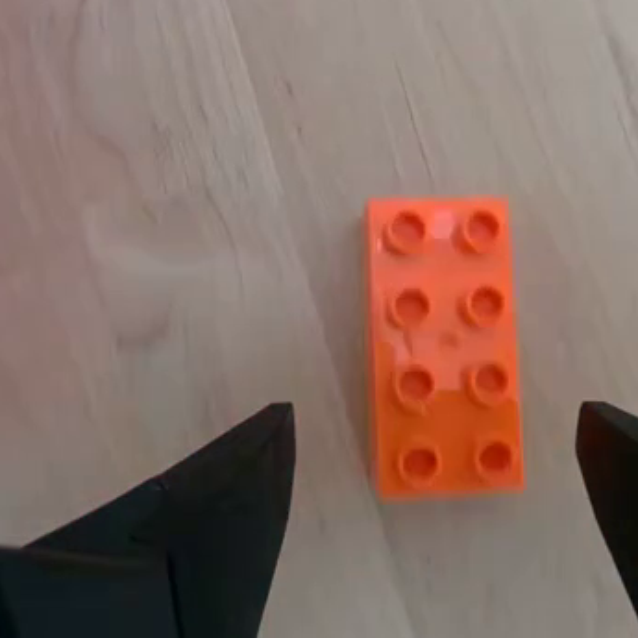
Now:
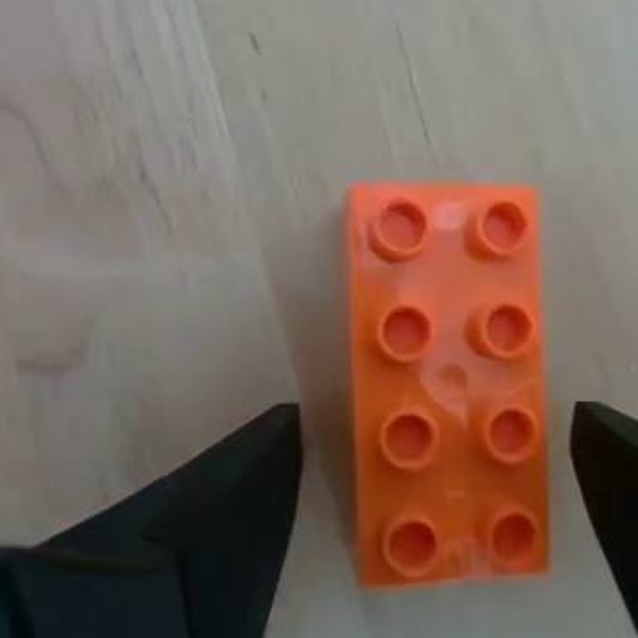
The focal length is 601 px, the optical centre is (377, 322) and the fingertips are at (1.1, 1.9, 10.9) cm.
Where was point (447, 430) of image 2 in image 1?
[444, 381]
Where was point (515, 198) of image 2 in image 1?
[490, 207]
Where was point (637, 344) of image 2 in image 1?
[592, 320]
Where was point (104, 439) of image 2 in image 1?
[182, 398]
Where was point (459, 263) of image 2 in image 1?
[450, 256]
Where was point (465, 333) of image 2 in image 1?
[455, 308]
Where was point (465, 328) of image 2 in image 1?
[455, 304]
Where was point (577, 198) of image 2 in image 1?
[542, 205]
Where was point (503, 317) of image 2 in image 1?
[485, 295]
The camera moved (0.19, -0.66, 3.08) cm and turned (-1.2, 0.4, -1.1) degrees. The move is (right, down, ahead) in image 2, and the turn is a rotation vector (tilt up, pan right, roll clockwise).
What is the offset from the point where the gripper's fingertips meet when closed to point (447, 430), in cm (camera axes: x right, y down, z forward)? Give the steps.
Match in image 1: (444, 381)
Lens distortion: small
Without the rotation = (444, 381) rotated by (1.2, -0.4, 1.1) degrees = (439, 370)
Disparity in y = 370 - 430 = -60 px
Pixels from centre = 370 - 322 = 48 px
Depth = (focal length * move down - pixels from centre * move ahead) / disparity = (601 * (-0.66) - 48 * 3.08) / (-60) = (-396.66 - 147.84) / (-60) = -544.5 / (-60) = 9.1 cm
Right of the camera = (x - centre x) * depth / focal length = (447 - 377) * 9.1 / 601 = 1.1 cm
Down from the camera = (y - centre y) * depth / focal length = (430 - 322) * 9.1 / 601 = 1.6 cm
Offset = (right, down, depth) - fingertips = (1.1, 1.6, 9.1) - (1.1, 1.9, 10.9) = (0.0, -0.3, -1.8) cm
Between the fingers? yes
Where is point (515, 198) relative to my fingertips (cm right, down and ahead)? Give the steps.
Match in image 1: (490, 207)
Lens distortion: small
Without the rotation = (490, 207) rotated by (1.2, -0.4, 1.1) degrees = (488, 196)
Disparity in x = 488 - 515 = -27 px
Pixels from centre = 488 - 377 = 111 px
Depth = (focal length * move right - pixels from centre * move ahead) / disparity = (601 * 0.19 - 111 * 3.08) / (-27) = (114.19 - 341.88) / (-27) = -227.69 / (-27) = 8.4 cm
Right of the camera = (x - centre x) * depth / focal length = (515 - 377) * 8.4 / 601 = 1.9 cm
Down from the camera = (y - centre y) * depth / focal length = (198 - 322) * 8.4 / 601 = -1.7 cm
Offset = (right, down, depth) - fingertips = (1.9, -1.7, 8.4) - (1.1, 1.9, 10.9) = (0.8, -3.6, -2.5) cm
Between the fingers? no
